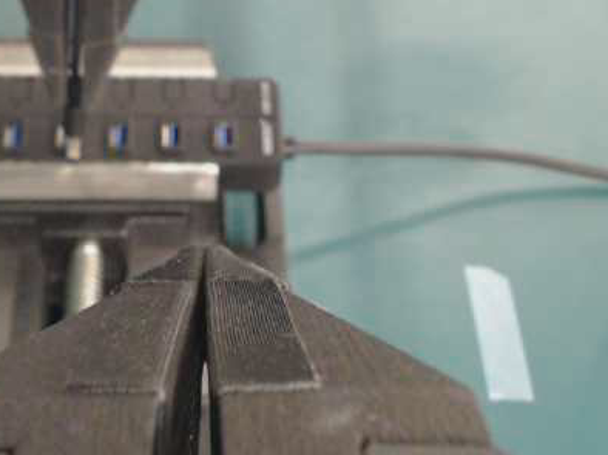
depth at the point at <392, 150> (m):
0.438
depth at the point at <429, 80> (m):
0.465
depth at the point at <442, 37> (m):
0.480
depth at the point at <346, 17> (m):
0.481
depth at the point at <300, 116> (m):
0.444
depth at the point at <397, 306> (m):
0.400
